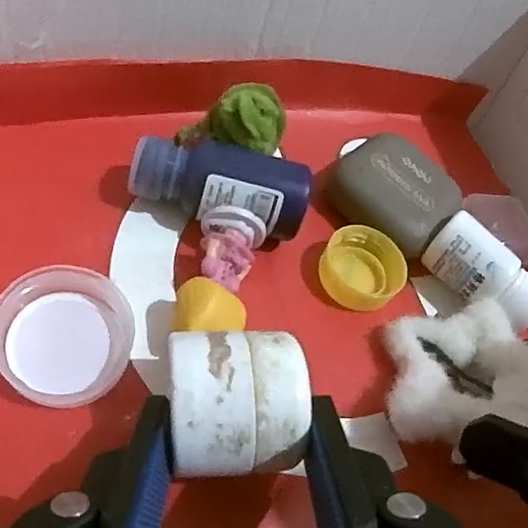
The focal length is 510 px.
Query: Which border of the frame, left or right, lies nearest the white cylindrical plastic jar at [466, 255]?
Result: Right.
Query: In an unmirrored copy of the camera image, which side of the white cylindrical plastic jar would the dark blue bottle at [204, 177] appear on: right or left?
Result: Left.
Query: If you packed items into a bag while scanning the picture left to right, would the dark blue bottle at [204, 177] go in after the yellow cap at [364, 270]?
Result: No.
